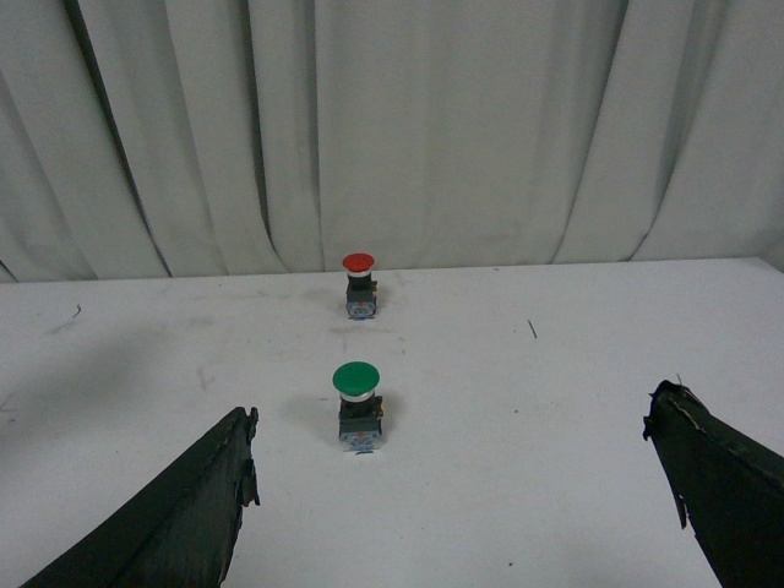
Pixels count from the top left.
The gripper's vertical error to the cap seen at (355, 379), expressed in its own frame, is 18.1 cm down.
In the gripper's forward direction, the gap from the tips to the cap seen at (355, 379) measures 23.1 cm.
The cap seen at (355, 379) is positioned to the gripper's left.
